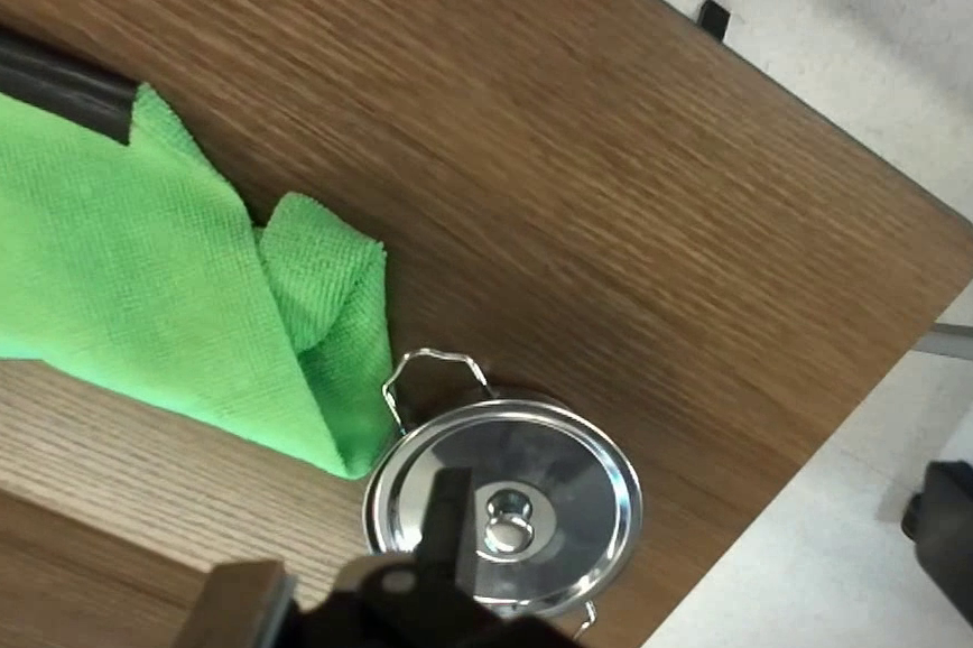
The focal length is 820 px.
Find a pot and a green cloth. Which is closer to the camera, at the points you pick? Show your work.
Pot: at (436, 361), depth ≈ 30.7 cm
Green cloth: at (70, 235), depth ≈ 25.9 cm
Compare the depths: 25.9 < 30.7
Closer: green cloth
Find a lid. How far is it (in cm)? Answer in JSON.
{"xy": [570, 475], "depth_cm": 29.9}
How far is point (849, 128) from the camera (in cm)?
93.5
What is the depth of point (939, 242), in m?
0.294
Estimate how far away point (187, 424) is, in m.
0.316
